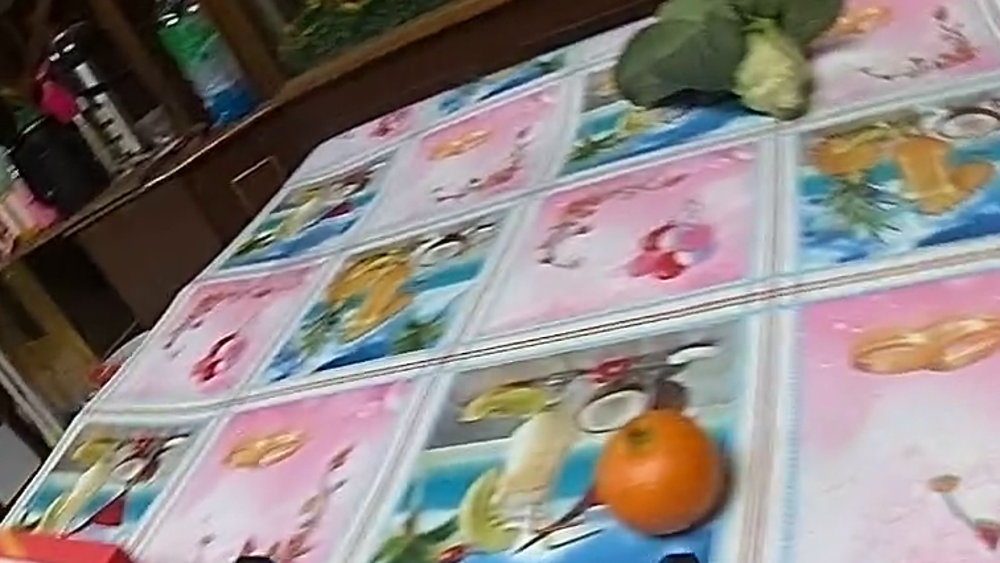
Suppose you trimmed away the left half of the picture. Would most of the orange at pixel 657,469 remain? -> Yes.
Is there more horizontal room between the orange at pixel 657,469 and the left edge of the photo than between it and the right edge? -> Yes.
